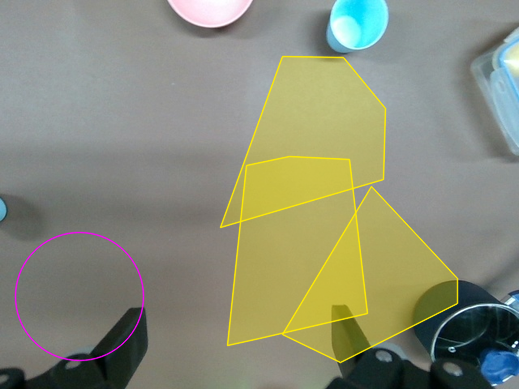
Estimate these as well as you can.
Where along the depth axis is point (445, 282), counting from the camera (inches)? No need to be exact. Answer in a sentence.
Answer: Looking through the camera, point (445, 282) is about 24 in away.
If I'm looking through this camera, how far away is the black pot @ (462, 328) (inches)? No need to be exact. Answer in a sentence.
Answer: The camera's distance to the black pot @ (462, 328) comes out to 23 in.
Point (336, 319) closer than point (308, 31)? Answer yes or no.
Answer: yes
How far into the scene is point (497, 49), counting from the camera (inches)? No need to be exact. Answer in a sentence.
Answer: The range from the camera to point (497, 49) is 18 in.
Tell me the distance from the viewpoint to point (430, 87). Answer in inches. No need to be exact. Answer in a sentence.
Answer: From the lens, point (430, 87) is about 20 in away.
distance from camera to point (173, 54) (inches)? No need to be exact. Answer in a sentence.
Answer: From where the picture was taken, point (173, 54) is about 20 in away.
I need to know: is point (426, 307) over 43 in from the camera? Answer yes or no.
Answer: no
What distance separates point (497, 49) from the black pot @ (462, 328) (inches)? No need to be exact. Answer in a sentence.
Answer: A straight line from point (497, 49) to the black pot @ (462, 328) would be 19 in long.
